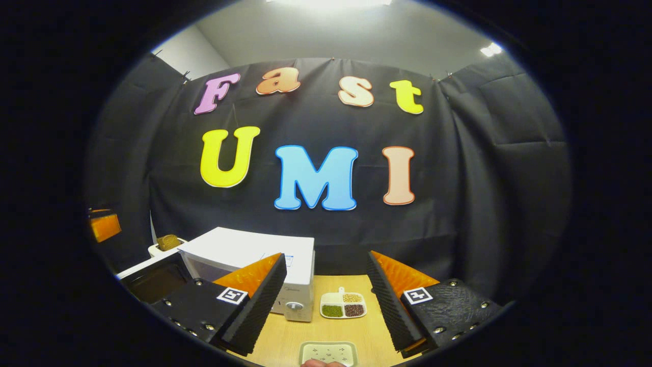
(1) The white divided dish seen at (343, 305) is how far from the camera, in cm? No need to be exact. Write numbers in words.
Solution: forty-two centimetres
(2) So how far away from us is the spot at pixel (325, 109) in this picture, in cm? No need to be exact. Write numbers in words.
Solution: sixty-nine centimetres
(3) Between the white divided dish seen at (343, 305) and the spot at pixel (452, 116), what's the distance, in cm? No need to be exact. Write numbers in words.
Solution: one hundred twenty-three centimetres
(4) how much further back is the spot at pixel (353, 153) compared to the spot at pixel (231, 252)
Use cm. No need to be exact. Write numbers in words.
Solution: thirty-three centimetres
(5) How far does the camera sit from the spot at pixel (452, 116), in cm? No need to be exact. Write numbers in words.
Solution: sixty-nine centimetres
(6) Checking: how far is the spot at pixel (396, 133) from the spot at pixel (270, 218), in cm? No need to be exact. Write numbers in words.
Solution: seventy-five centimetres
